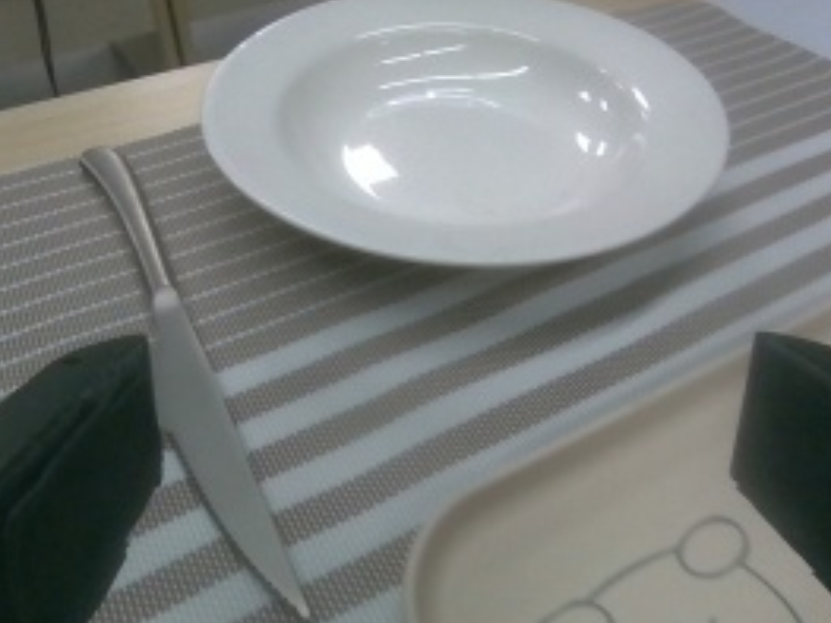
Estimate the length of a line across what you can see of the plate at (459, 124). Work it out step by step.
True size: about 20.2 cm
Edges: (203, 126), (725, 126)
Size in pixels = 725 - 203 = 522 px
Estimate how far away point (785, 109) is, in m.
0.335
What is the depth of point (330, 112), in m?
0.310
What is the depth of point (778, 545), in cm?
18.4
